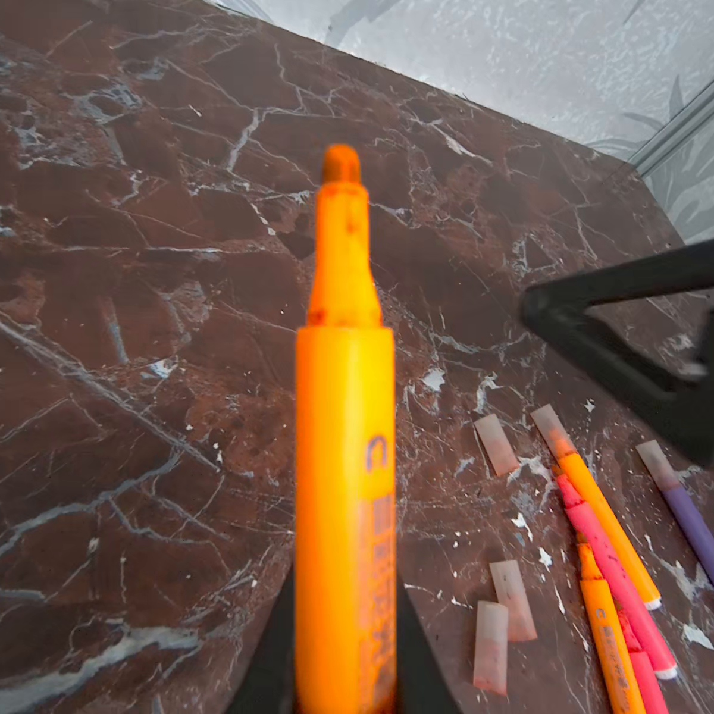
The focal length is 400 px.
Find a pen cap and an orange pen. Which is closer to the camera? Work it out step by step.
Pen cap: pixel (651, 452), depth ≈ 33.2 cm
Orange pen: pixel (345, 345), depth ≈ 6.0 cm
Depths: 6.0 < 33.2
Answer: orange pen
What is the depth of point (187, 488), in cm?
18.7
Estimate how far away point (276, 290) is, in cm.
25.9
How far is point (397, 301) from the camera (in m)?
0.30
